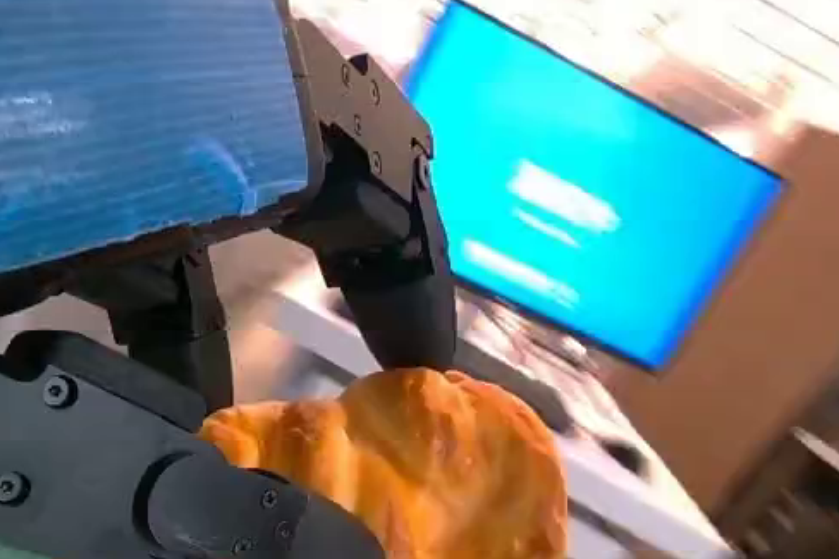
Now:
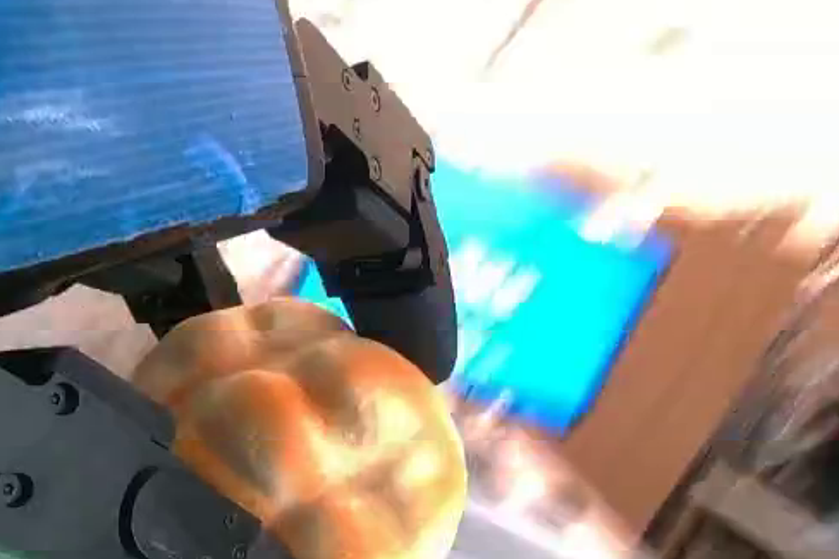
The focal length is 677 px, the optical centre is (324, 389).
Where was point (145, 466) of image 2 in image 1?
on the gripper
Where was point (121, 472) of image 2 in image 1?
on the gripper
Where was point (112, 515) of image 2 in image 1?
on the gripper
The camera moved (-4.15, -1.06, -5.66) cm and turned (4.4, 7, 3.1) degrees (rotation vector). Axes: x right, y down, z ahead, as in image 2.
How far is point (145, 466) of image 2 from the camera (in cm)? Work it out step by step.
Same point in image 1: it moves with the camera, so can't triangulate
Depth by eye ≈ 8.8 cm
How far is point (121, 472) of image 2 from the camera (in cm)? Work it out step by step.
Same point in image 1: it moves with the camera, so can't triangulate
Depth by eye ≈ 8.6 cm
